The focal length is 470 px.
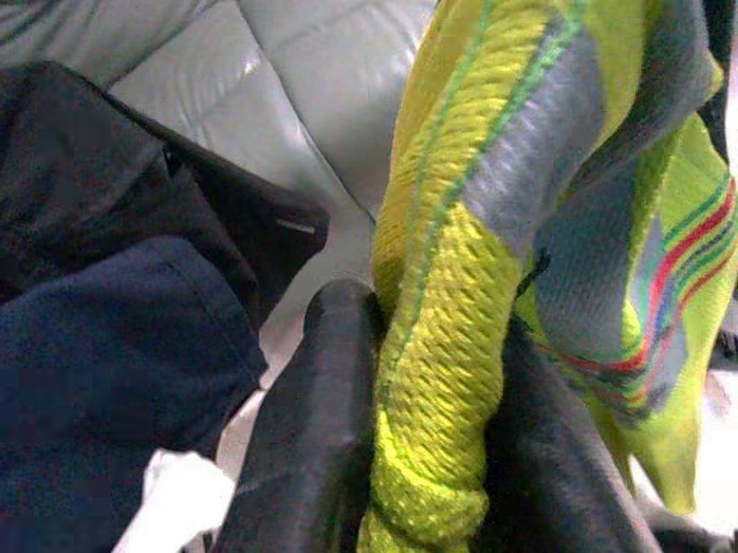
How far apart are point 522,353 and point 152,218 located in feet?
1.142

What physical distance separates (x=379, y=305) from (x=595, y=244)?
0.045 m

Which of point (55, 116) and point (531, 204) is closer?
point (531, 204)

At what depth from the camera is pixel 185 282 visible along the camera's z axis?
309 millimetres

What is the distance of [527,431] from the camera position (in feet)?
0.184

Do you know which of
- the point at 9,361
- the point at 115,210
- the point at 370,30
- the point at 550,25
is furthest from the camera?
the point at 370,30

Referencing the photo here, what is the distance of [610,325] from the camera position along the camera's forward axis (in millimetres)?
102

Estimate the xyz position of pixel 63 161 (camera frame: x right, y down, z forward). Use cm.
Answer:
(-21.0, -7.8, 31.0)

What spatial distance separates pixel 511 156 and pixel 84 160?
34.8cm

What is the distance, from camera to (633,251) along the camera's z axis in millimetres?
91

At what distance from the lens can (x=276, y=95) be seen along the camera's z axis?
0.596 m

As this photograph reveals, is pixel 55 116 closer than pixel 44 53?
Yes

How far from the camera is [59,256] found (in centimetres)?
31.7

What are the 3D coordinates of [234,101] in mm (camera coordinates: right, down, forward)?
(-189, -237, 625)

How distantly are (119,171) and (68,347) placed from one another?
13.9cm

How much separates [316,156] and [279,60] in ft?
0.575

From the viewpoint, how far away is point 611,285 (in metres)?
0.095

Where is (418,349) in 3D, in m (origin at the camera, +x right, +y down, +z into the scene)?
(0.005, 0.009, 0.055)

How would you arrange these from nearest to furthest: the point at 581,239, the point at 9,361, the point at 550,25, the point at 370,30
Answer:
the point at 550,25, the point at 581,239, the point at 9,361, the point at 370,30

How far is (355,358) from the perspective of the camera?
63 millimetres

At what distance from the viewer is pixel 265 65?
2.123 feet

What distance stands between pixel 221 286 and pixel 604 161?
0.988 ft

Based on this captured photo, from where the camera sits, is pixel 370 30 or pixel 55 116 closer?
pixel 55 116
